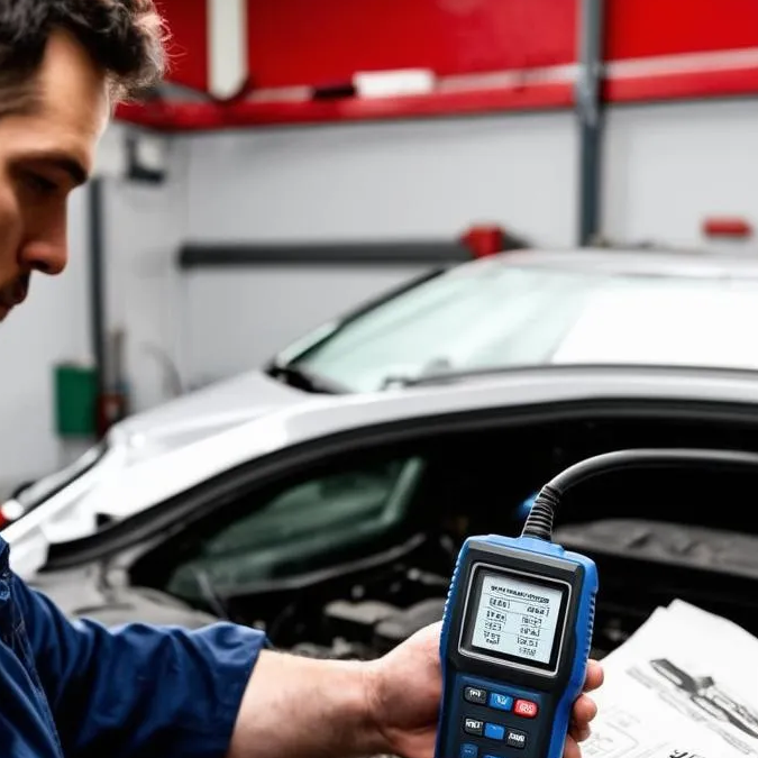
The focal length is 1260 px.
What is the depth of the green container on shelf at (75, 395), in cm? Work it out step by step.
Edges: (75, 363), (75, 438)
Real size ≈ 32.3 cm
Size in the image = 438 - 363 = 75 px
Distance from the camera = focal length · real size / size in the image = 1260 · 32.3 / 75 = 542.6 cm
